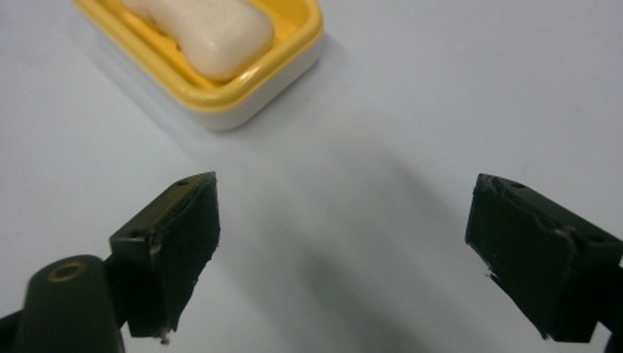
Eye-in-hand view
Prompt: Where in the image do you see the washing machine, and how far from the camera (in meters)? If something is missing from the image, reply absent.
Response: absent

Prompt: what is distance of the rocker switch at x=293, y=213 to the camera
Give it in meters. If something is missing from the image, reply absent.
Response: absent

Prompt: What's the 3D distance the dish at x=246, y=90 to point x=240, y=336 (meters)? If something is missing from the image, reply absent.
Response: 0.117 m

